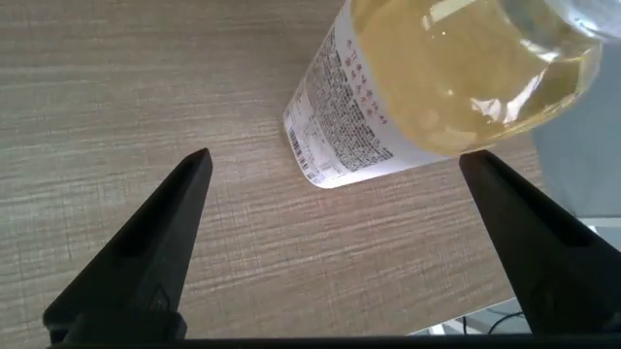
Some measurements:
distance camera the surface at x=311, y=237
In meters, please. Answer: It's 0.201m away.
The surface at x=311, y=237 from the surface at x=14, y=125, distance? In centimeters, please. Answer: About 18.0cm.
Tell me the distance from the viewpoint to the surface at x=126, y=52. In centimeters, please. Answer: About 19.5cm from the camera.
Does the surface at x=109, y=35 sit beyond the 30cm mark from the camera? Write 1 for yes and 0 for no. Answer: 0
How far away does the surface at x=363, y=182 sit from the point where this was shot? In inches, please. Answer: Looks like 8.4in.
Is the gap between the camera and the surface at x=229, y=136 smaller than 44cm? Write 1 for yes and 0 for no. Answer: 1
